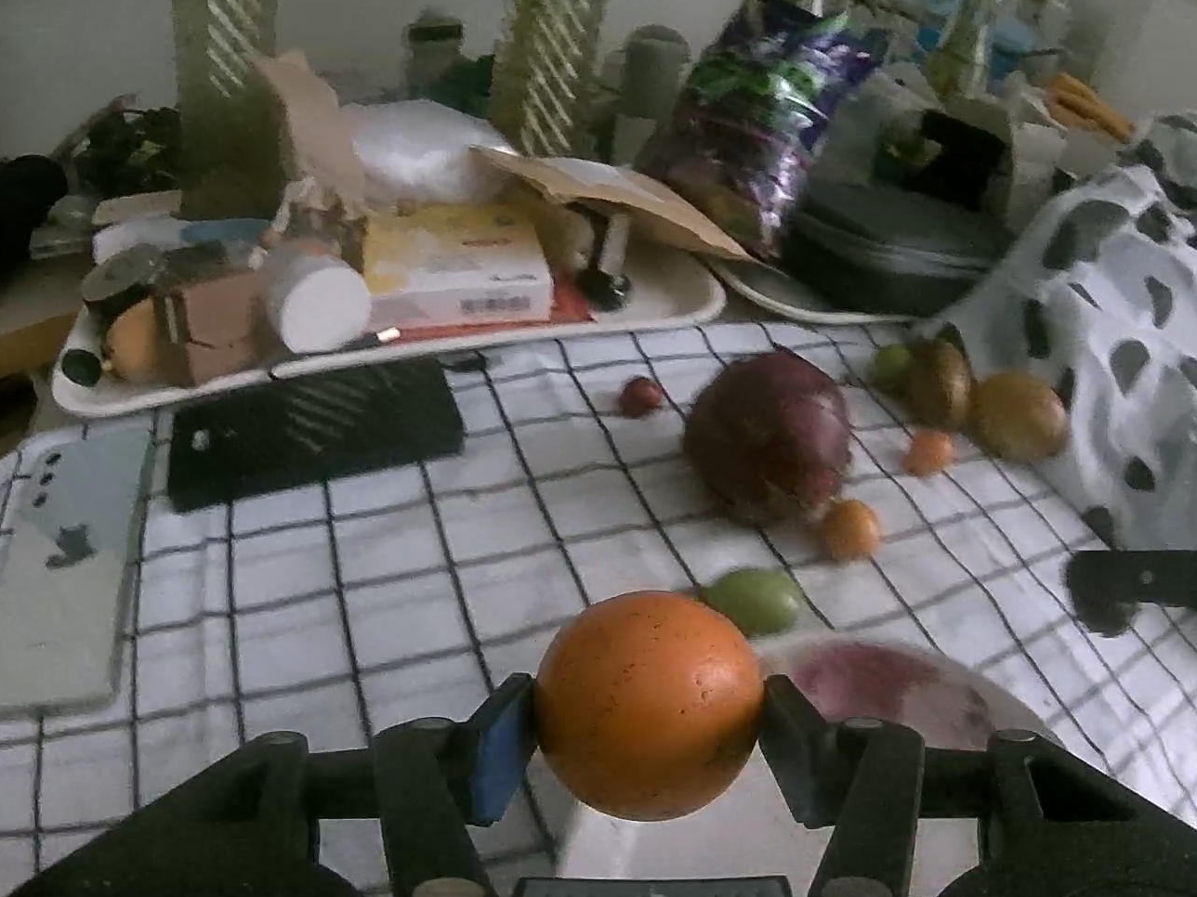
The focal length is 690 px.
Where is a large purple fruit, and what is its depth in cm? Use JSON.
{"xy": [772, 435], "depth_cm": 27.3}
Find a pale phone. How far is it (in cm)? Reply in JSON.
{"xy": [66, 574], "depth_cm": 21.8}
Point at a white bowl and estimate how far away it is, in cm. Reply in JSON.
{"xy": [1009, 704], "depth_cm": 23.5}
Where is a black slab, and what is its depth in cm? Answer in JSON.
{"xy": [312, 435], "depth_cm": 29.7}
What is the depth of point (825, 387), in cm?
28.5
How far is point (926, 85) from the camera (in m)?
0.572
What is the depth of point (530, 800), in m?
0.214
